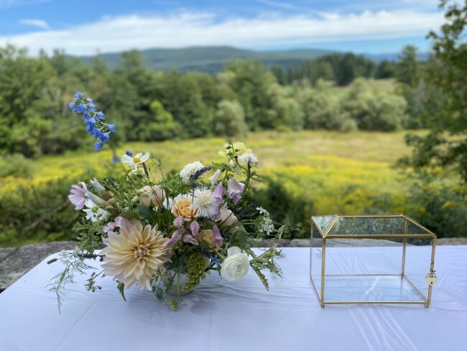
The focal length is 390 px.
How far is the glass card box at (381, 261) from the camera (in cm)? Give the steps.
Edge pixels: (309, 261), (435, 261)
True size ≈ 36.6 cm
Size in the image = 435 - 309 = 126 px
Depth = focal length * true size / size in the image = 390 * 36.6 / 126 = 113.3 cm
